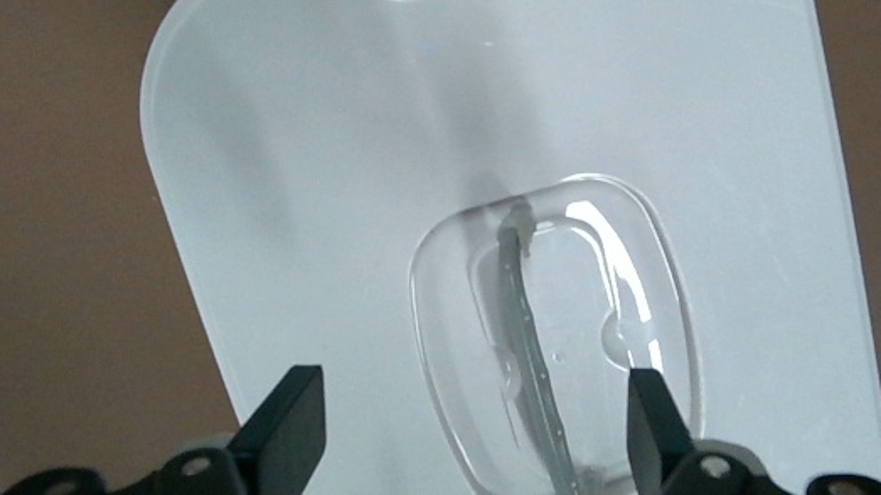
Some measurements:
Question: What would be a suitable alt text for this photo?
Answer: A black two-fingered gripper hovers over a clear plastic container-like object on a white board or tray with a rounded corner.

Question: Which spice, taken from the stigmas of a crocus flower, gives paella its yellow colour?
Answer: Saffron

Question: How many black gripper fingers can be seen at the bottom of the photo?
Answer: Two

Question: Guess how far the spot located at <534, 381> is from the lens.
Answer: 0.228 meters.

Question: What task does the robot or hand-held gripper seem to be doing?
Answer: It seems to be reaching for a clear plastic item lying on a white surface.

